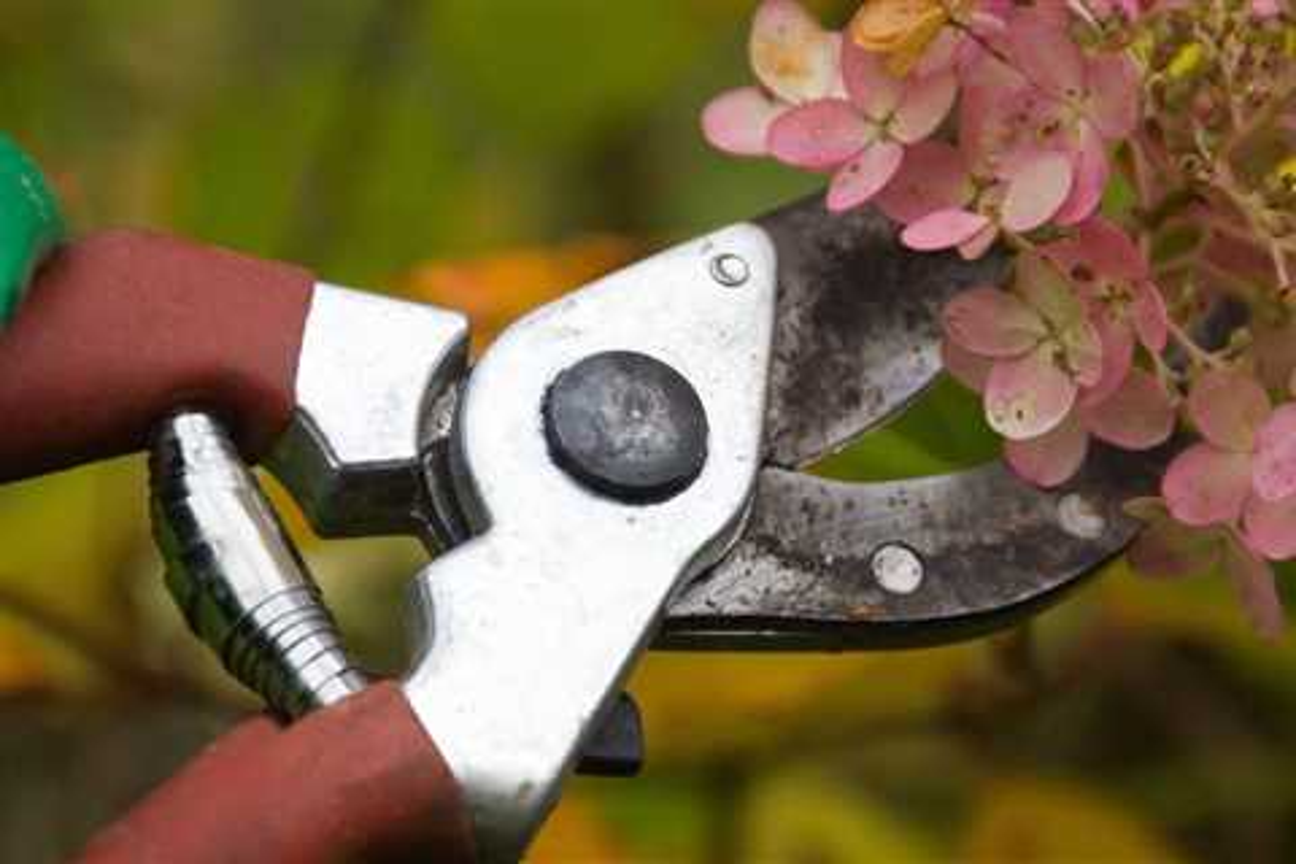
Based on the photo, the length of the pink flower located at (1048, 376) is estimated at three centimetres.
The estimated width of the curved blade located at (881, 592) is two centimetres.
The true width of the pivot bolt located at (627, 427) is two centimetres.
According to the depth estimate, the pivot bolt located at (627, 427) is fifty-five centimetres from the camera.
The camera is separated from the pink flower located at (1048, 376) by fifty-four centimetres.
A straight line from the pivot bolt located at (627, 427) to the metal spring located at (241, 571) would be five centimetres long.
